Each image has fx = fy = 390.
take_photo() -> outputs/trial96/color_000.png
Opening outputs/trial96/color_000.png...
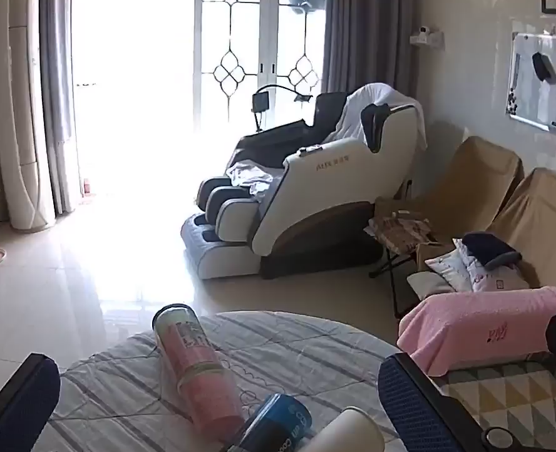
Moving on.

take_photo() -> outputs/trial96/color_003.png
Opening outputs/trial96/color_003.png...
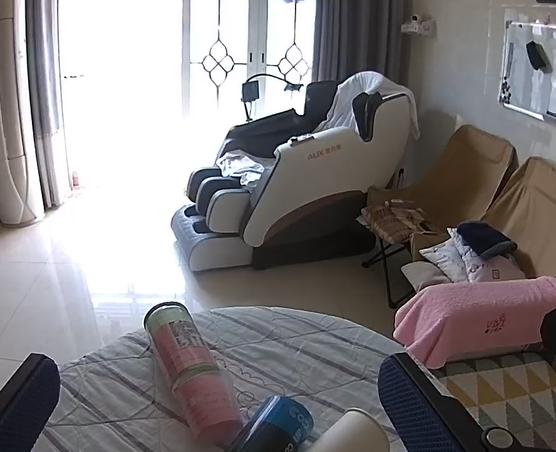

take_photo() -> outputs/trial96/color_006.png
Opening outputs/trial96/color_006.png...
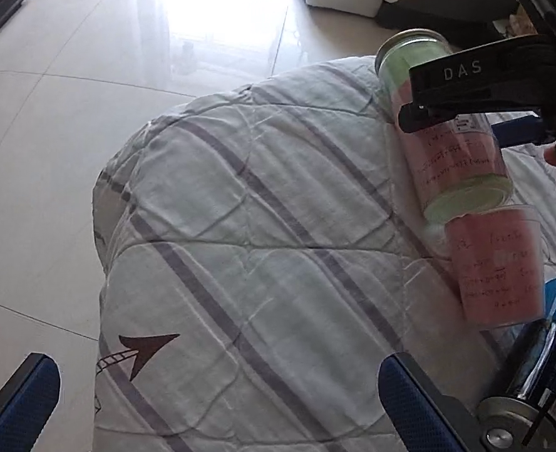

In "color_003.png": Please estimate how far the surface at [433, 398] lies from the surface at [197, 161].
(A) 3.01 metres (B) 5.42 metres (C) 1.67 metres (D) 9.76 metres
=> (A) 3.01 metres
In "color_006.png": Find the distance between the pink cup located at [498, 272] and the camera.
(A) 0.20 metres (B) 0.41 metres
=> (A) 0.20 metres
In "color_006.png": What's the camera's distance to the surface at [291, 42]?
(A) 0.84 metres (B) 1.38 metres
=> (B) 1.38 metres
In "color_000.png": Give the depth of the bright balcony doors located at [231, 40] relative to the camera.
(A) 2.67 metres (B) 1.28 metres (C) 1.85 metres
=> (A) 2.67 metres
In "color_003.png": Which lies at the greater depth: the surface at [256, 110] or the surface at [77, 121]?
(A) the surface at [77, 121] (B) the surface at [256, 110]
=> (A) the surface at [77, 121]
